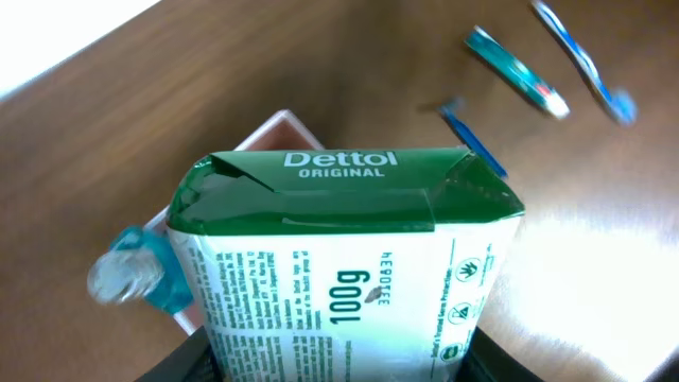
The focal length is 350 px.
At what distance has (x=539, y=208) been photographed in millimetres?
418

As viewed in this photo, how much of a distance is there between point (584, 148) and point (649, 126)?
97 millimetres

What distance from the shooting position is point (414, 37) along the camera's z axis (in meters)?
0.441

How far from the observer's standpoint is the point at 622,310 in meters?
0.406

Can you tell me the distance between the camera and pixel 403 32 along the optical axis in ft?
1.448

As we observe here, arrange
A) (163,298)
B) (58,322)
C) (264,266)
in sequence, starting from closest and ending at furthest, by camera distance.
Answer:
(264,266) < (163,298) < (58,322)

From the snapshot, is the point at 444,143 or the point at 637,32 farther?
the point at 637,32

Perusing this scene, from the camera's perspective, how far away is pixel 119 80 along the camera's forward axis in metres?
0.412

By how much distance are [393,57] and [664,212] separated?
39.1 cm

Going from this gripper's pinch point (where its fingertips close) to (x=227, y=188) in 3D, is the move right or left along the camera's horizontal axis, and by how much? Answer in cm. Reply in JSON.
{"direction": "left", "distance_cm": 1.8}

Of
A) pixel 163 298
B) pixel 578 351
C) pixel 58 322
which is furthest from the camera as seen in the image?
pixel 578 351

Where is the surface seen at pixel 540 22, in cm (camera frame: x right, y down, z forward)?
(26.6, -22.5, 45.4)

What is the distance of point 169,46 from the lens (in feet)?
1.385

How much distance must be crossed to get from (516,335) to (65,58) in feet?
2.066

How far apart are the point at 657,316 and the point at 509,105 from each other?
1.007 feet

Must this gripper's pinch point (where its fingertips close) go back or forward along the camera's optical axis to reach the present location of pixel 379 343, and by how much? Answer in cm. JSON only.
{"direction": "back", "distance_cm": 3.1}

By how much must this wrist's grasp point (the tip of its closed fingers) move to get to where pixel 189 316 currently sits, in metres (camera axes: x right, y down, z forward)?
(-0.129, 0.074, 0.200)

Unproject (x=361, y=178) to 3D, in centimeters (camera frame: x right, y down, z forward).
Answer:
(0.4, -0.2, 5.9)

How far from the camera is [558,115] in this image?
43.6cm

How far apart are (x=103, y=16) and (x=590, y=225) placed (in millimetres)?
640

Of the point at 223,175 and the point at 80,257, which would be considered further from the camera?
the point at 80,257

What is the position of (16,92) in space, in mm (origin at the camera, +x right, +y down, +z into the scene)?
(-384, -117, 405)

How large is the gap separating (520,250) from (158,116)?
1.511 feet

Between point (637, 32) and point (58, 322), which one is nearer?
point (58, 322)

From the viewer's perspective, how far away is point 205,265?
2.14 inches

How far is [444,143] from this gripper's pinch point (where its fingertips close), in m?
0.364

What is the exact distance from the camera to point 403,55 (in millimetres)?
436
